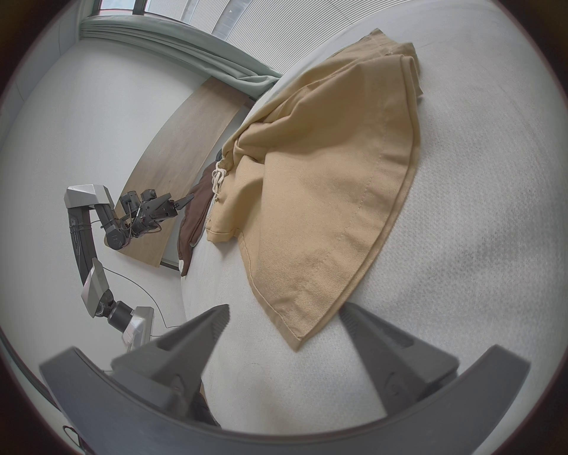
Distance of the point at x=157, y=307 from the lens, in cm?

78.6 cm

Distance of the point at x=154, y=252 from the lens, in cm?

73.0 cm

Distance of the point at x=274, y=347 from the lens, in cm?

8.7 cm

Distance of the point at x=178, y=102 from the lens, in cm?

78.4 cm

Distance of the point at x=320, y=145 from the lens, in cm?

12.0 cm

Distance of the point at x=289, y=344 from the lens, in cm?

8.1 cm

